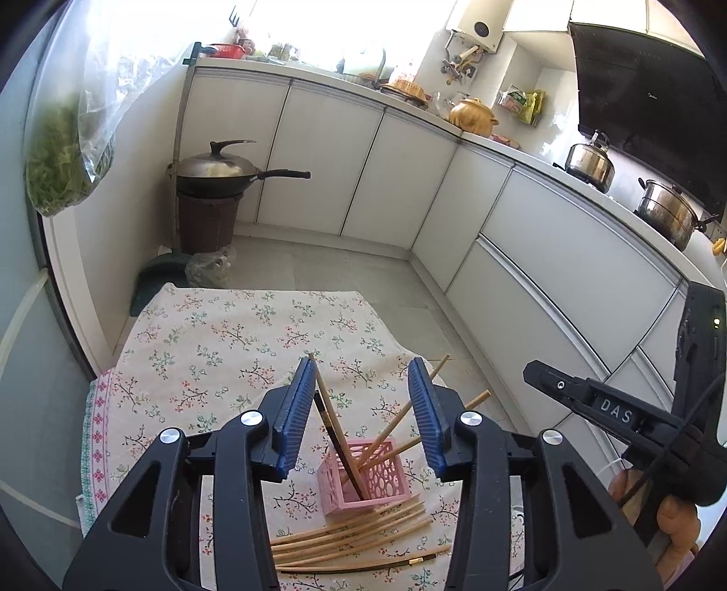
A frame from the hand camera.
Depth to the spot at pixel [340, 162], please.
1.079 meters.

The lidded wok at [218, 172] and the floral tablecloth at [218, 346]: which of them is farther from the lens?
The lidded wok.

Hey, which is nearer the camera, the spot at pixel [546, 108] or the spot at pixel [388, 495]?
The spot at pixel [388, 495].

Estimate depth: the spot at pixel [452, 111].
1.064 meters.

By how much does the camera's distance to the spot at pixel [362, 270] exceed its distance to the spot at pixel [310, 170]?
0.247 meters.

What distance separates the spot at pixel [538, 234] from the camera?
0.769 meters.

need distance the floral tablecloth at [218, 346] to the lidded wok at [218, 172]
0.577 meters.

